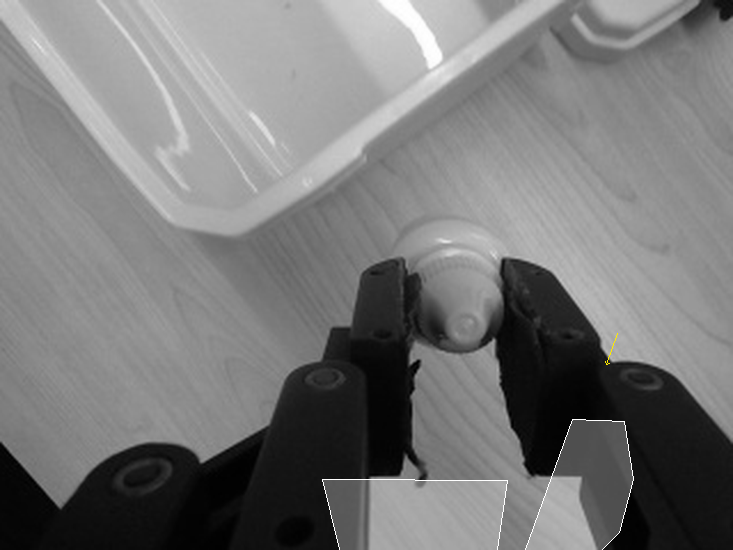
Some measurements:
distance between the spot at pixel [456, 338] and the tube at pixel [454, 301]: 0.007 meters
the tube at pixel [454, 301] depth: 0.094 meters
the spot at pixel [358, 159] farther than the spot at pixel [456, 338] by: 0.039 meters
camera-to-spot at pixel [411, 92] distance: 0.129 meters
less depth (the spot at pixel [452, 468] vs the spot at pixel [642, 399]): the spot at pixel [642, 399]
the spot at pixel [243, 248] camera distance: 0.262 meters
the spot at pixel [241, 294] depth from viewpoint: 0.264 meters
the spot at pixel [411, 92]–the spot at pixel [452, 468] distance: 0.209 meters
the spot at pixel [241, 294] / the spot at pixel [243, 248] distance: 0.024 meters
